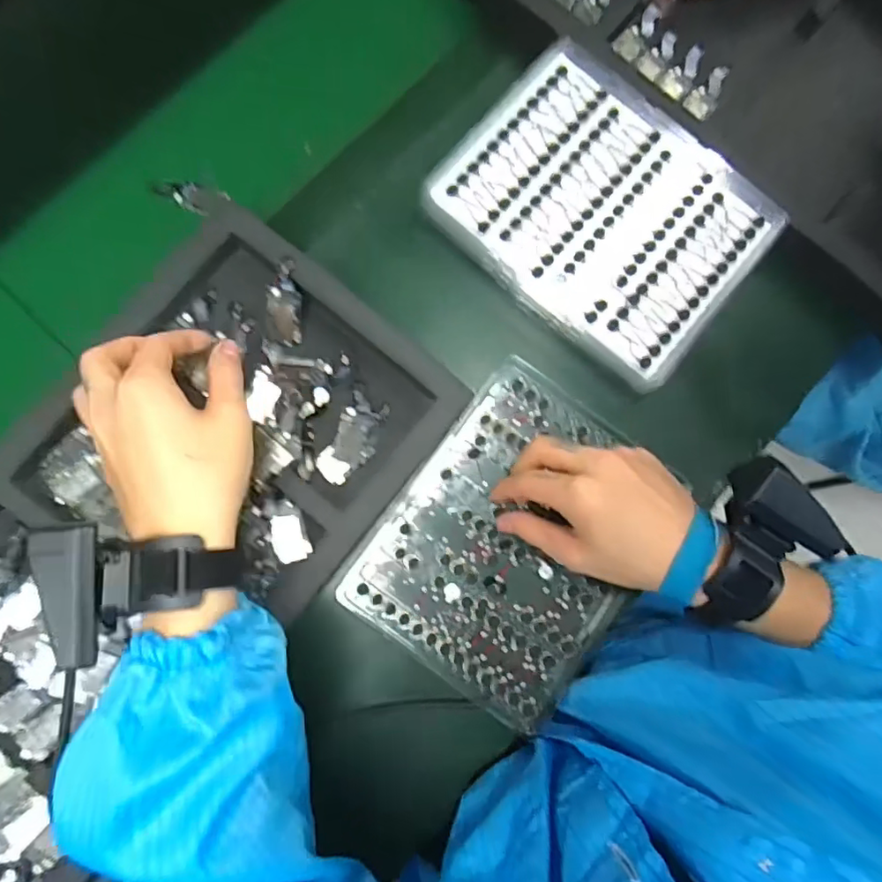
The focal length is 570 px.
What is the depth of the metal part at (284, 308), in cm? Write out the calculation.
Edges: (284, 259), (284, 346)
True size ≈ 6.0 cm
Size in pixels = 346 - 259 = 87 px
Distance = focal length × true size / size in pixels = 570 × 6.0 / 87 = 39.3 cm
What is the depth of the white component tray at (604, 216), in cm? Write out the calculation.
Edges: (481, 120), (718, 307)
True size ≈ 22.3 cm
Size in pixels = √((718 - 481)² + (307 - 120)²) = 302 px
Distance = focal length × true size / size in pixels = 570 × 22.3 / 302 = 42.1 cm
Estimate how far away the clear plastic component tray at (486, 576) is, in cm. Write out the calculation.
Edges: (607, 424), (427, 668)
True size ≈ 21.8 cm
Size in pixels = √((607 - 427)² + (668 - 424)²) = 303 px
Distance = focal length × true size / size in pixels = 570 × 21.8 / 303 = 41.0 cm
